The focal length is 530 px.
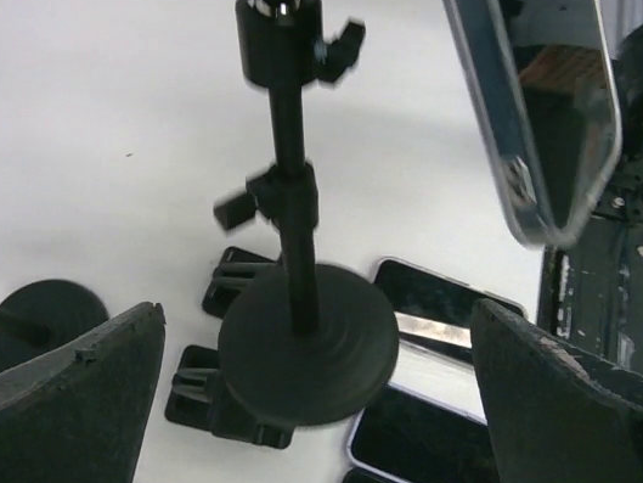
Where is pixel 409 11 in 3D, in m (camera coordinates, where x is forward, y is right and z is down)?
(0.630, 0.105, -0.275)

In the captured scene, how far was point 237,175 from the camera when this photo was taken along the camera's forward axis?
547 millimetres

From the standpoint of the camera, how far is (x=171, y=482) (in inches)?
17.47

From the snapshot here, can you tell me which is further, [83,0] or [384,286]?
[83,0]

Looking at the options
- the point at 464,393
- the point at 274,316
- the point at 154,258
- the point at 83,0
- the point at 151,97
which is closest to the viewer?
the point at 274,316

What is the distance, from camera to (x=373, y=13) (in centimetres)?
62.7

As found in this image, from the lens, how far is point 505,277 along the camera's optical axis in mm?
515

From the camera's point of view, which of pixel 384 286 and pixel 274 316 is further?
pixel 384 286

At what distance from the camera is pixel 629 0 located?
643 millimetres

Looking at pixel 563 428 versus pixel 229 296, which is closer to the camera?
pixel 563 428

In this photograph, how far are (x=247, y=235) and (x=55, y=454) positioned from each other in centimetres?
43.8

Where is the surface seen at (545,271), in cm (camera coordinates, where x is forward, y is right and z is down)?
(52.0, 22.2, 3.0)

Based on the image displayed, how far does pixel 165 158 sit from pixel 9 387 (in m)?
0.490

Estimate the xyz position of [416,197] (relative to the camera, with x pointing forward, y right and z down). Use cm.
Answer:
(54.3, 9.7, -4.5)

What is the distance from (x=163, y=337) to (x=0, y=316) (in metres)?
0.319

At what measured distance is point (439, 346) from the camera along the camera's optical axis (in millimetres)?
484

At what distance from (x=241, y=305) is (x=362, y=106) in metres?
0.329

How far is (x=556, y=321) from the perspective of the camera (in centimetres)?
50.2

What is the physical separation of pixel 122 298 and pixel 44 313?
2.68 inches

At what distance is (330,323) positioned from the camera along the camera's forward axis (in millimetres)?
322

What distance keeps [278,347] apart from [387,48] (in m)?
0.427

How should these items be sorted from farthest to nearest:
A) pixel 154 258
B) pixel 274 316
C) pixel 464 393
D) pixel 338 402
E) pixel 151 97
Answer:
pixel 151 97
pixel 154 258
pixel 464 393
pixel 274 316
pixel 338 402

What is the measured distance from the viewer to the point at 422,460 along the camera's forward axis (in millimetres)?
447
